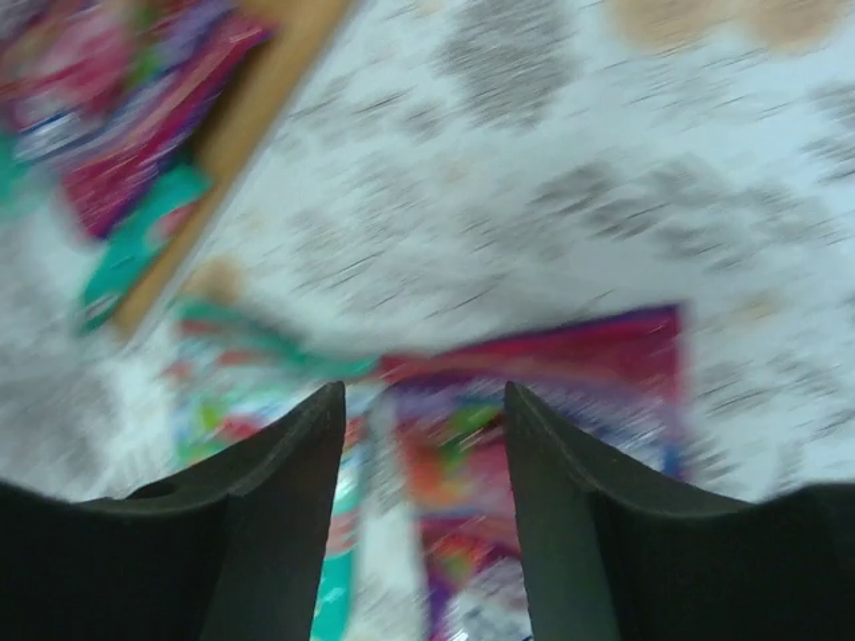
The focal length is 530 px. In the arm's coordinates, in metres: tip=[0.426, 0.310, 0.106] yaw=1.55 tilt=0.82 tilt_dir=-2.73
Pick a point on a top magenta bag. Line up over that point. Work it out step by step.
Top magenta bag: at (108, 80)
Where the gripper would land: (502, 348)
Error right in the image ≈ -0.177 m
Error up in the image ≈ 0.118 m
Image right, in the arm's axes = (cos(yaw), sin(yaw)) = (cos(1.55), sin(1.55)) = (0.021, 1.000)
Image up, in the arm's axes = (-sin(yaw), cos(yaw)) = (-1.000, 0.021)
Move = error right * image right + error up * image up = -0.177 * (0.021, 1.000) + 0.118 * (-1.000, 0.021) = (-0.122, -0.175) m
Goal = tip + move = (0.426, 0.310) + (-0.122, -0.175) = (0.304, 0.135) m
Length of the move = sqrt((-0.122)^2 + (-0.175)^2) = 0.213 m
Lined up already (within 0.02 m)? 0.213 >= 0.02, so no
